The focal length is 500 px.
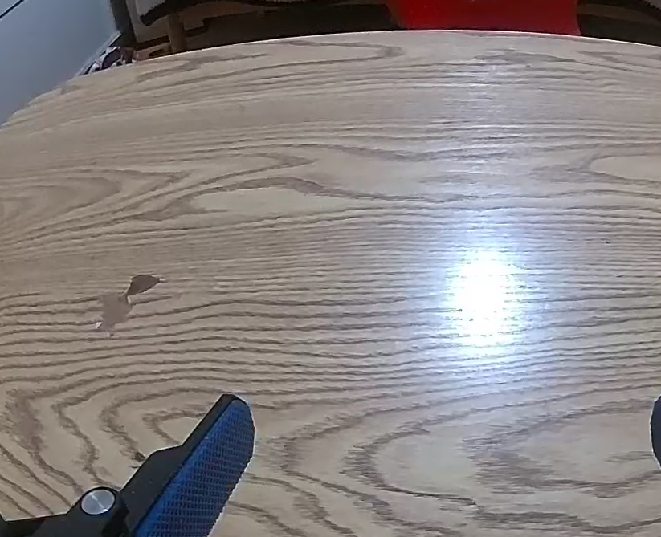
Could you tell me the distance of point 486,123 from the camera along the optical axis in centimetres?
30.6

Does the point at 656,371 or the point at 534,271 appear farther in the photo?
the point at 534,271

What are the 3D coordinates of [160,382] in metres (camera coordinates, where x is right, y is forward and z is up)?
(-0.082, 0.219, -0.052)

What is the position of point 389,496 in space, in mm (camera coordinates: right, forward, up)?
(19, 173, -86)

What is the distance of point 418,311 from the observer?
8.76 inches

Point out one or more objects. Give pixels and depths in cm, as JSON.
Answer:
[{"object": "wooden table", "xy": [446, 187], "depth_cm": 27.2}]

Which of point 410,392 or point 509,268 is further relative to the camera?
point 509,268

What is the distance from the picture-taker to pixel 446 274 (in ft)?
0.765

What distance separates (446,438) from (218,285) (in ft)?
0.444

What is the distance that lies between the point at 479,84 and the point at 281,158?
158 millimetres

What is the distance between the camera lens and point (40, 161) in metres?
0.364

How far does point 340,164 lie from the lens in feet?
0.972

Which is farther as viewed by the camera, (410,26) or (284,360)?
(410,26)

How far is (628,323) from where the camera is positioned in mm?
199

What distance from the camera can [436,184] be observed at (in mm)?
274

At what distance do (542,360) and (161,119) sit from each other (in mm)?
325

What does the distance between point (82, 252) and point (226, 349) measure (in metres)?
0.131

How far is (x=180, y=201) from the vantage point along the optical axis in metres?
0.297
